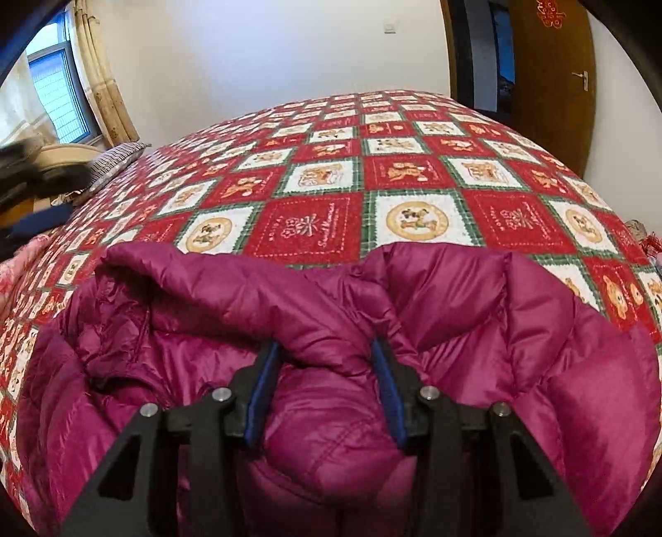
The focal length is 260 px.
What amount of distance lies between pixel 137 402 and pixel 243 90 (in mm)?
2038

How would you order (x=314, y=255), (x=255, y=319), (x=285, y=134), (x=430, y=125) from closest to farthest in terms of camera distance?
(x=255, y=319), (x=314, y=255), (x=430, y=125), (x=285, y=134)

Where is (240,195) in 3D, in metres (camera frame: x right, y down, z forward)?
(-0.100, -0.103, 0.276)

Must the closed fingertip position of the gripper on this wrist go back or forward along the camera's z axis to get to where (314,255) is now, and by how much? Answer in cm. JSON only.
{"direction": "forward", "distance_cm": 5.8}

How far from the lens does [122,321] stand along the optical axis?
0.132 m

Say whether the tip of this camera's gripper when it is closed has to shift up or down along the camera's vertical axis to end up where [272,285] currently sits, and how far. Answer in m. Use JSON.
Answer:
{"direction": "up", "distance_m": 0.035}

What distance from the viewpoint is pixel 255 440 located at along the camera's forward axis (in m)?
0.064

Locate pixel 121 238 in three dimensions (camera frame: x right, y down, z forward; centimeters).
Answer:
(-30.7, -6.7, 29.2)

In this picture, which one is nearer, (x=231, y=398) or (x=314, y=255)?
(x=231, y=398)

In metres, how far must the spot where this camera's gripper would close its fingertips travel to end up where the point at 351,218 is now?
0.122

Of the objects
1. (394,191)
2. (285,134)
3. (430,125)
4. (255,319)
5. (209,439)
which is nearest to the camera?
(209,439)

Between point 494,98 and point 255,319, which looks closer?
point 255,319

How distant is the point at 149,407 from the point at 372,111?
643 millimetres

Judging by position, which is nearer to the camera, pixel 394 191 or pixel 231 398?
pixel 231 398

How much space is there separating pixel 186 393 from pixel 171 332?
0.148 feet

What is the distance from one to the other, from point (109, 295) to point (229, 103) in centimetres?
199.3

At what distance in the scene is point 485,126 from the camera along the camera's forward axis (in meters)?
0.358

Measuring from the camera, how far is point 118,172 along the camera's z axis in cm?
91.0

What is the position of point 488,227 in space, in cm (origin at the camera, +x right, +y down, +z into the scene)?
(13.3, -4.5, 17.3)

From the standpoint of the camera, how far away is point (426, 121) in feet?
1.278

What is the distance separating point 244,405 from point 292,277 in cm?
6.8

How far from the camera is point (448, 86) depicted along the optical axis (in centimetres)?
133.9

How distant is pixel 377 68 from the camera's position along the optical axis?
4.293 ft

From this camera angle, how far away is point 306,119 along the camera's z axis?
0.537 meters

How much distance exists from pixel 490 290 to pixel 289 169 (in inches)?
10.90

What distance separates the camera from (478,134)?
32.7 cm

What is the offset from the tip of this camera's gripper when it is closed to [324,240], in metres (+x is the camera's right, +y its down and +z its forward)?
(-0.002, -0.069, 0.067)
